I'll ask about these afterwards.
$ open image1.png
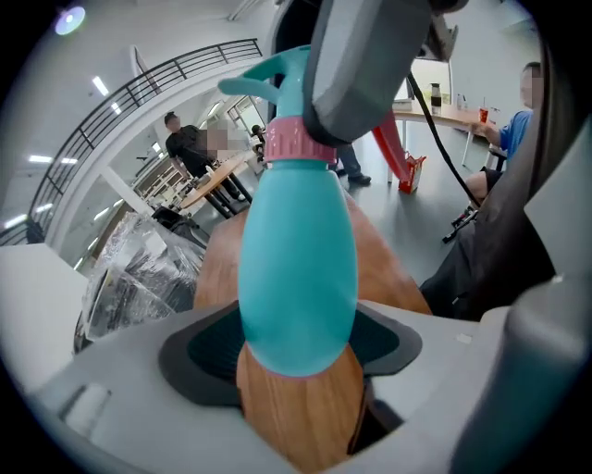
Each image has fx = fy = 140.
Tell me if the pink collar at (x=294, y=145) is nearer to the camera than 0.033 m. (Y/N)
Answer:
N.
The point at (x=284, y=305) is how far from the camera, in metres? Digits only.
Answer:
0.05
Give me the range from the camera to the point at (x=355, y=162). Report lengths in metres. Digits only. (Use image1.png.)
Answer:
1.36
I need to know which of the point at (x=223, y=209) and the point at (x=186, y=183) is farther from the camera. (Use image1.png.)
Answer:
point at (x=186, y=183)
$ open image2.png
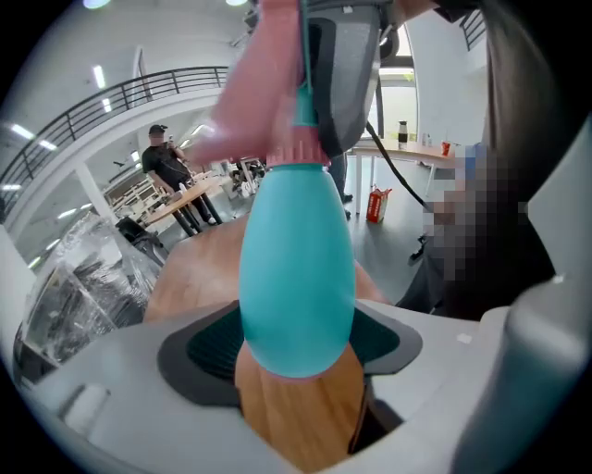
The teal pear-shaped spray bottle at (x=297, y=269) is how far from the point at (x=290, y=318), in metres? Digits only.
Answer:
0.03
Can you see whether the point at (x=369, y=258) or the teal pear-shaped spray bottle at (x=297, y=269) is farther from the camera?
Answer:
point at (x=369, y=258)
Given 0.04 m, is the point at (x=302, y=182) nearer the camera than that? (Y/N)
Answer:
N.
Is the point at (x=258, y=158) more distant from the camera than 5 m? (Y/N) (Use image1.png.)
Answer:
N.
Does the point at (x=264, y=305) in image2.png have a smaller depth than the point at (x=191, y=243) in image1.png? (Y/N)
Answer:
Y.
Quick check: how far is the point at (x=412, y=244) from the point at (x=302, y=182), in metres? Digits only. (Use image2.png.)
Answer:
1.48
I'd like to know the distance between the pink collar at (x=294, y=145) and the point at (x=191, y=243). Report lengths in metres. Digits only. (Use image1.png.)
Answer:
1.04
